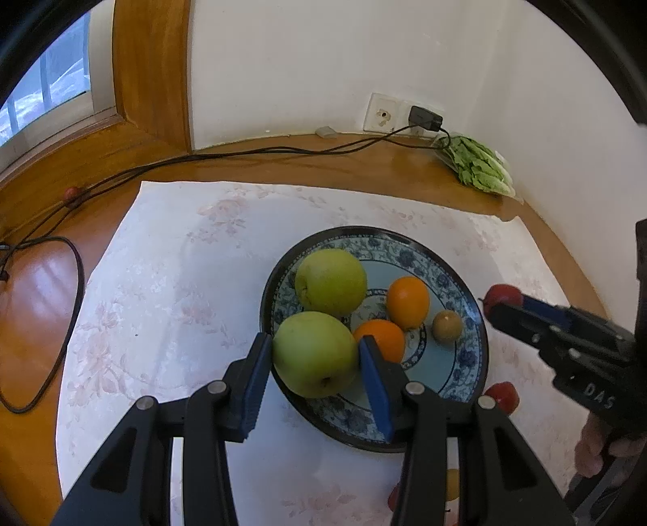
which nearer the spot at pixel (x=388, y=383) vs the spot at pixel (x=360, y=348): the spot at pixel (x=388, y=383)
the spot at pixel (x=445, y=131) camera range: 40.7 centimetres
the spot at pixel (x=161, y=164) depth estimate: 27.4 centimetres
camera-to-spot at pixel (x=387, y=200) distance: 28.8 centimetres
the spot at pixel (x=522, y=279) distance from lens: 24.6 centimetres
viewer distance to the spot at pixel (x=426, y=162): 41.6 centimetres
